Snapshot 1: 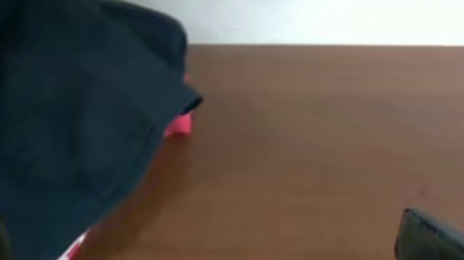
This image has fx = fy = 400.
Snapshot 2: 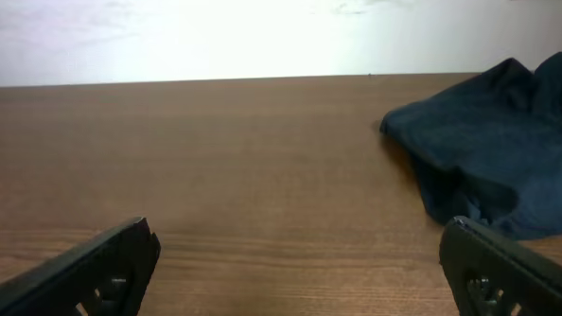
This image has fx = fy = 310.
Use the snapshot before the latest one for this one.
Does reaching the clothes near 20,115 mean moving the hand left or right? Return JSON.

{"result": "left"}

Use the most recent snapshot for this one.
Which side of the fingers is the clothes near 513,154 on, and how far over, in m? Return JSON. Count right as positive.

{"right_m": 0.194}

